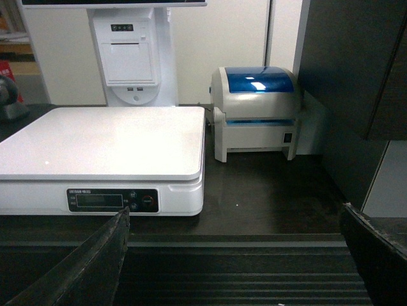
the printer at (x=256, y=111) camera depth (m): 0.494
the surface at (x=356, y=173) depth (m): 0.407
the surface at (x=106, y=224) or the surface at (x=315, y=79) farther away: surface at (x=315, y=79)
farther from camera (the surface at (x=64, y=290) vs the surface at (x=227, y=228)): surface at (x=227, y=228)
the surface at (x=382, y=40) compared to the surface at (x=281, y=243), nearer: surface at (x=382, y=40)
the surface at (x=106, y=224) ↔ the printer at (x=256, y=111) distance (m): 0.439
